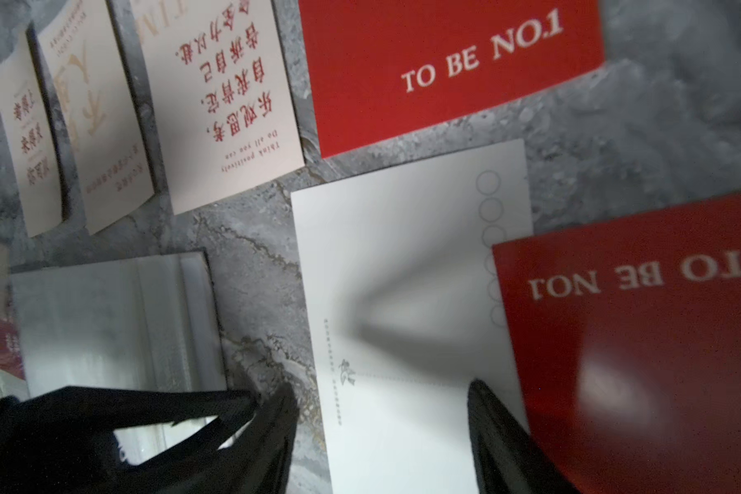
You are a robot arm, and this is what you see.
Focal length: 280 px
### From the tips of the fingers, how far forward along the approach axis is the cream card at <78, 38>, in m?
The cream card at <78, 38> lies ahead of the gripper tips, along the gripper axis, by 0.161 meters.

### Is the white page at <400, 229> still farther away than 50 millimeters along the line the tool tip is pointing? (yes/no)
no

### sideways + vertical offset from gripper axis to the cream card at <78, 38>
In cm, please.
To center the cream card at <78, 38> on the tool axis, the gripper moves 21.0 centimeters left and 12.0 centimeters up.

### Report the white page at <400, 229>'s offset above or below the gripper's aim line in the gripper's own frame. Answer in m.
The up/down move of the end effector in its own frame that lines it up with the white page at <400, 229> is 0.045 meters up.

